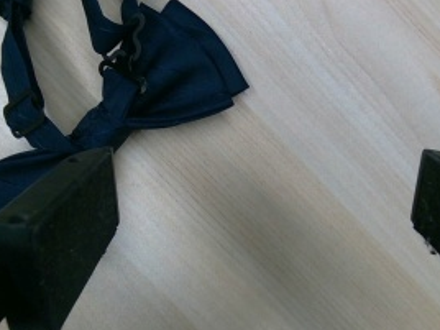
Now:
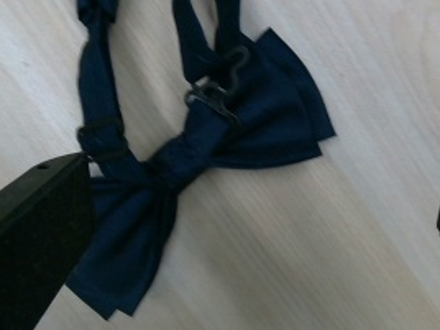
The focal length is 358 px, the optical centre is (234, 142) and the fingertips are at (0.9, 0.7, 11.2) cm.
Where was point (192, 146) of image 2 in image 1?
[109, 110]
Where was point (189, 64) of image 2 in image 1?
[96, 38]
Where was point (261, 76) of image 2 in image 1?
[168, 40]
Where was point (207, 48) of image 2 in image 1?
[108, 20]
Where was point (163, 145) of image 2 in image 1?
[86, 114]
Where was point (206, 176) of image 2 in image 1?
[133, 139]
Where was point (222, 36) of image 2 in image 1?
[125, 10]
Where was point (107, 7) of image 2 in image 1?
out of view
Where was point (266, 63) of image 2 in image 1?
[170, 28]
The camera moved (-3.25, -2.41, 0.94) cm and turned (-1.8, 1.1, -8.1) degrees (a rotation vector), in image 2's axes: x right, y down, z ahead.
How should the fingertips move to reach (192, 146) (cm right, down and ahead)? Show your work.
Same point in image 1: (109, 110)
Lens distortion: small
With the camera's turn undone = (109, 110) rotated by (1.8, -1.1, 8.1) degrees = (107, 80)
Parallax in x = 107 − 192 = -85 px
Pixels from centre = 107 − 234 = -127 px
Depth = (focal length × move right − pixels from centre × move ahead) / parallax = (358 × (-3.25) − (-127) × 0.94) / (-85) = (-1163.5 − (-119.38)) / (-85) = -1044.12 / (-85) = 12.3 cm
Right of the camera = (x − centre x) × depth / focal length = (192 − 234) × 12.3 / 358 = -1.4 cm
Down from the camera = (y − centre y) × depth / focal length = (146 − 142) × 12.3 / 358 = 0.1 cm
Offset = (right, down, depth) − fingertips = (-1.4, 0.1, 12.3) − (0.9, 0.7, 11.2) = (-2.3, -0.6, 1.1) cm
Between the fingers? maybe
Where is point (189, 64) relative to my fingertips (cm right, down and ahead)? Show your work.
Same point in image 1: (96, 38)
Lens distortion: small
With the camera's turn undone = (96, 38) rotated by (1.8, -1.1, 8.1) degrees = (104, 6)
Parallax in x = 104 − 189 = -85 px
Pixels from centre = 104 − 234 = -130 px
Depth = (focal length × move right − pixels from centre × move ahead) / parallax = (358 × (-3.25) − (-130) × 0.94) / (-85) = (-1163.5 − (-122.2)) / (-85) = -1041.3 / (-85) = 12.3 cm
Right of the camera = (x − centre x) × depth / focal length = (189 − 234) × 12.3 / 358 = -1.5 cm
Down from the camera = (y − centre y) × depth / focal length = (64 − 142) × 12.3 / 358 = -2.7 cm
Offset = (right, down, depth) − fingertips = (-1.5, -2.7, 12.3) − (0.9, 0.7, 11.2) = (-2.4, -3.4, 1.1) cm
Between the fingers? no
